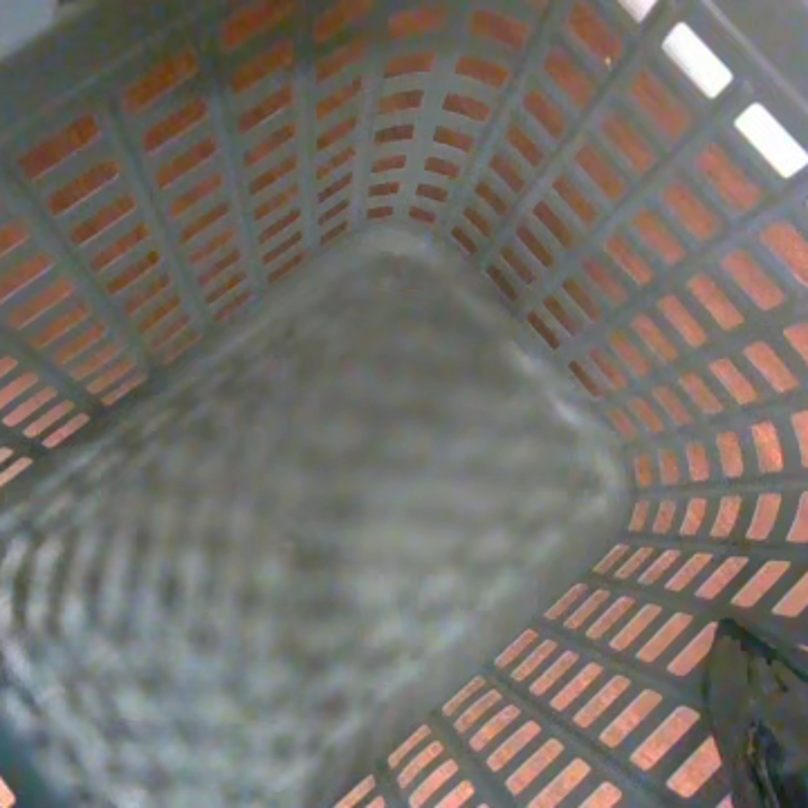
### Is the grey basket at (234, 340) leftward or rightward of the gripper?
left

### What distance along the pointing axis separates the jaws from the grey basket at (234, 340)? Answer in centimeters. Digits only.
32.0

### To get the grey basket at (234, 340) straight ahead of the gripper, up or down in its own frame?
down

